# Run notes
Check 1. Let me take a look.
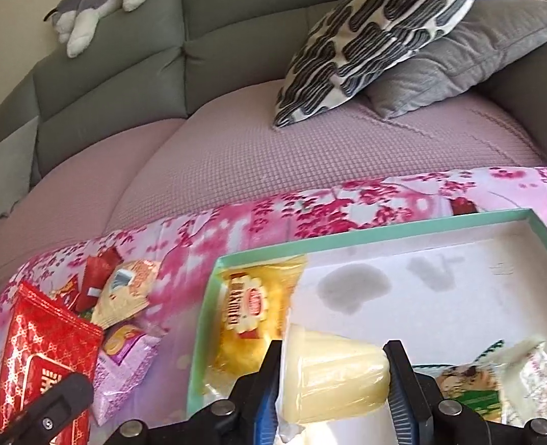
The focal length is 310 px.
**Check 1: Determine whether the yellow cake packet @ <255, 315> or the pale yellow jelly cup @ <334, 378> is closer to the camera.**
the pale yellow jelly cup

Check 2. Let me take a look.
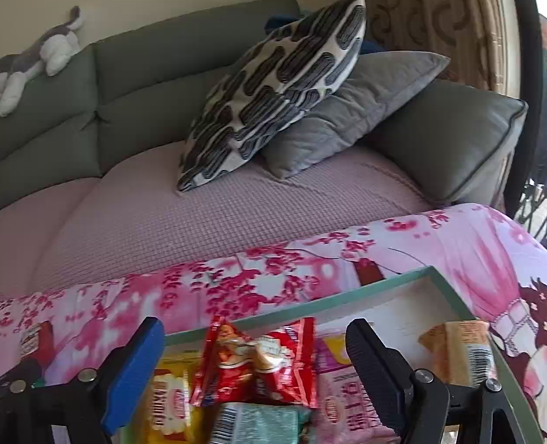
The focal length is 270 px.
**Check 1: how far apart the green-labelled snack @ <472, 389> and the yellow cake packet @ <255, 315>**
5in

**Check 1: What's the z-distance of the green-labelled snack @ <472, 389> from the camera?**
5in

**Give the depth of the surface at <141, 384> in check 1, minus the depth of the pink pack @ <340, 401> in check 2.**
4in

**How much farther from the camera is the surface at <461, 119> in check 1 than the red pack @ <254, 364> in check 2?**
10in

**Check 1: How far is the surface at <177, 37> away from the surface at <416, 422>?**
45in

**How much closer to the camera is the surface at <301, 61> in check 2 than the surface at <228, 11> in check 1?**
20in

